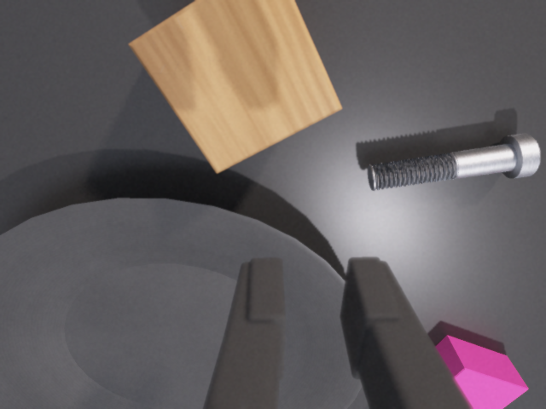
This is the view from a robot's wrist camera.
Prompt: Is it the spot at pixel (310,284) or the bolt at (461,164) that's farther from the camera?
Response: The spot at pixel (310,284).

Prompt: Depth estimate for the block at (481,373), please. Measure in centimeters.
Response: Around 21.4 cm.

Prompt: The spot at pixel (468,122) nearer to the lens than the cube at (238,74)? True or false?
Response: False.

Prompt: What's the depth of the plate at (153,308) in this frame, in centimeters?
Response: Around 20.7 cm.

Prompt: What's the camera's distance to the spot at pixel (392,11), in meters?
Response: Around 0.139 m.

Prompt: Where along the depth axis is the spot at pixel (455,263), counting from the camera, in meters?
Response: Around 0.202 m.

